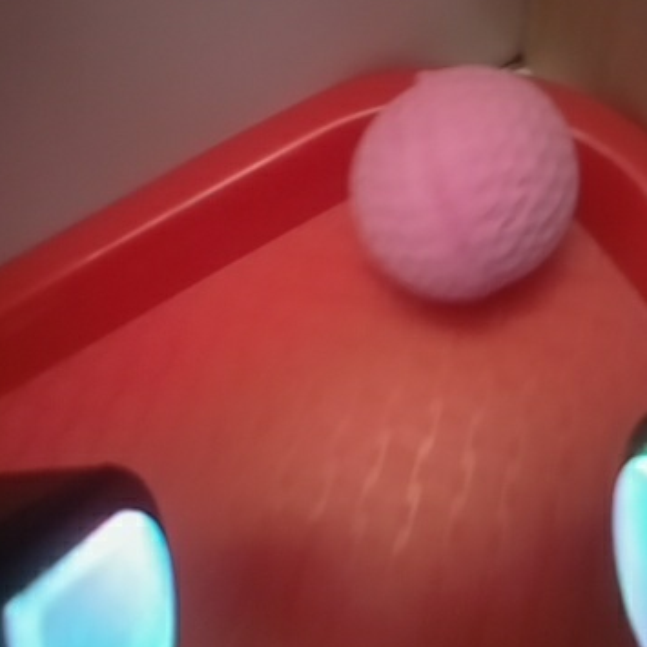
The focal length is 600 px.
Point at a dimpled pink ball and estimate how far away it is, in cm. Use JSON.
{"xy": [467, 164], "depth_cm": 8.7}
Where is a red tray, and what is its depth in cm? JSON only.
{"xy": [381, 469], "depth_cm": 11.1}
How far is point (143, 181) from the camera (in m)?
0.115
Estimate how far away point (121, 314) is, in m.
0.122
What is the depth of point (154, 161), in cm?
11.3
